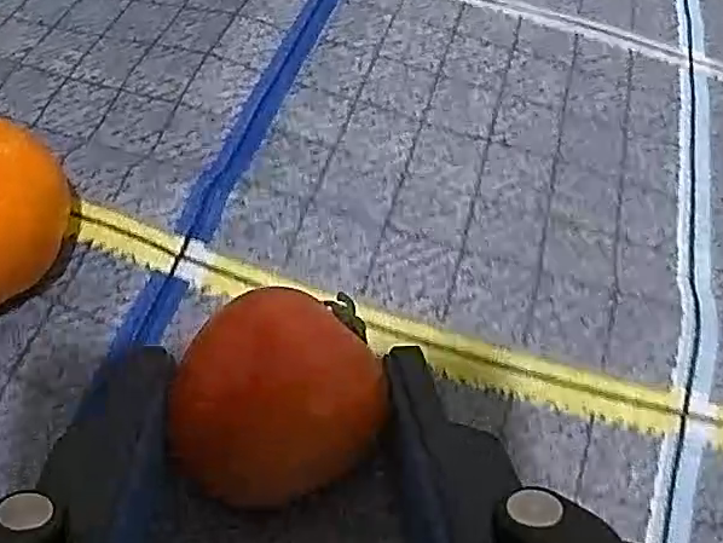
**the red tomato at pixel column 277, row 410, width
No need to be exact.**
3 cm or so.

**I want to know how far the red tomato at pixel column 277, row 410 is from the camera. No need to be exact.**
It's 10 cm away.

